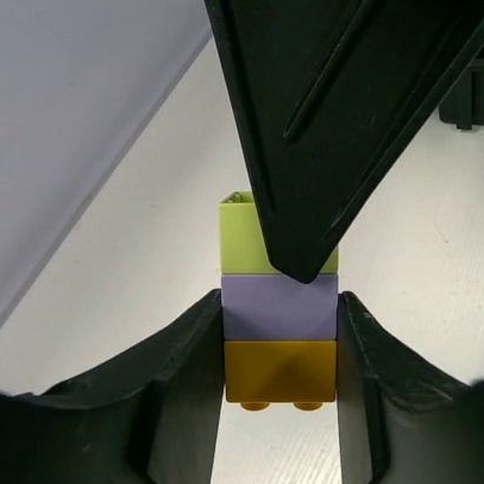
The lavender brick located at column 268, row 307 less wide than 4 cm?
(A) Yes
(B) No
A
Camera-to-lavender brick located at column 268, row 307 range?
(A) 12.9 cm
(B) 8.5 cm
A
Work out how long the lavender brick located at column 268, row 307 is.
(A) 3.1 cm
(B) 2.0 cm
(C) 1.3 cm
A
